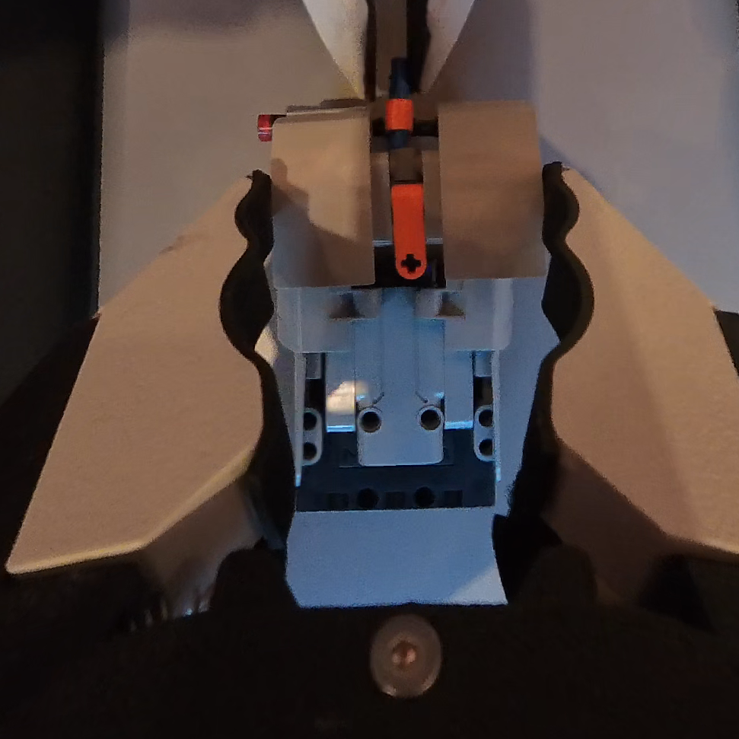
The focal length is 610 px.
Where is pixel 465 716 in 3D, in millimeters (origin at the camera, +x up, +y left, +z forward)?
(-25, -8, 54)

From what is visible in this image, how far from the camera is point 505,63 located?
0.186 metres

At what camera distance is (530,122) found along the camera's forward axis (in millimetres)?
134

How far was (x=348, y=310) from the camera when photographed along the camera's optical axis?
0.521 ft

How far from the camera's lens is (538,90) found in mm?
188

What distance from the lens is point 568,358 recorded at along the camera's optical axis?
0.274 ft

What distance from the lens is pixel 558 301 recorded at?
10.2cm

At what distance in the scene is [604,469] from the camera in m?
0.072

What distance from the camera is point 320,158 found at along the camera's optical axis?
13.9 centimetres

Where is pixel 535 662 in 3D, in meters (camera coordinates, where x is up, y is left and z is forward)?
(-0.023, -0.014, 0.056)

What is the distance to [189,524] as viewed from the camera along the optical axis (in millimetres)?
72
